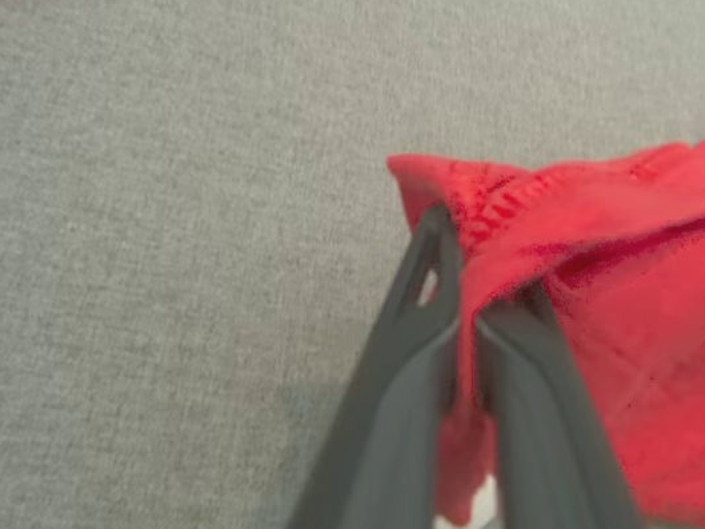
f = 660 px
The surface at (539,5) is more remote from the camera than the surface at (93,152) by 9 centimeters.
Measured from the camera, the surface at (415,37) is 26 centimeters away.
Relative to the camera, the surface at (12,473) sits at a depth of 17 centimeters.
